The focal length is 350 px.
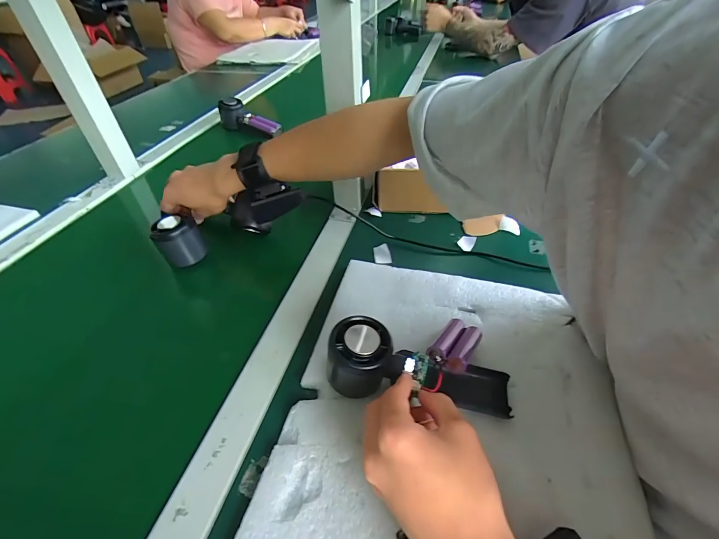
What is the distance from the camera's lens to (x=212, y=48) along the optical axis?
147.9 centimetres

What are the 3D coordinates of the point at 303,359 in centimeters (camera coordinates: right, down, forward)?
(-5.8, 9.5, 36.8)

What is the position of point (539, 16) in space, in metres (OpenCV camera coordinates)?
(0.540, -0.760, 1.056)

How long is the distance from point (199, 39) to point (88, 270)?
135.4 centimetres

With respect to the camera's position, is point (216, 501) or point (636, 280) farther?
point (216, 501)

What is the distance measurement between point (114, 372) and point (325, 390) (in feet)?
1.446

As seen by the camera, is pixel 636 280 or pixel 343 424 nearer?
pixel 636 280

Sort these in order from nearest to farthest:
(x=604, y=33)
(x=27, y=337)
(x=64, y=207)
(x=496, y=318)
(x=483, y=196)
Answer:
(x=604, y=33) < (x=483, y=196) < (x=496, y=318) < (x=27, y=337) < (x=64, y=207)

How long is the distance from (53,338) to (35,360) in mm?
37

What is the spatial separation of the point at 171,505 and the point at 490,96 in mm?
400

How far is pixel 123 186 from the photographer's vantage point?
638 millimetres

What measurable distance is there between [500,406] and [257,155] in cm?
36.1

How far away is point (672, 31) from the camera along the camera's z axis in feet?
0.596

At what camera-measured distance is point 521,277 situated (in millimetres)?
445

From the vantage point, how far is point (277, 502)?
26.1cm

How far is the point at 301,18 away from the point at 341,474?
175.6 cm

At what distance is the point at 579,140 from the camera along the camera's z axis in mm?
221

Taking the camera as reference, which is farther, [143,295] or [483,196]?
[143,295]

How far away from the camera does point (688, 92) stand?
0.571 feet

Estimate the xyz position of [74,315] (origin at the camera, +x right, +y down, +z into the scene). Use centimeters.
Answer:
(-44.1, 7.2, 54.3)

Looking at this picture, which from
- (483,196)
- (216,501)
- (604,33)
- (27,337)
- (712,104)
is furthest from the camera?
(27,337)

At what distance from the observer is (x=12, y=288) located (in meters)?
0.505

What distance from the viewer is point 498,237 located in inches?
19.43
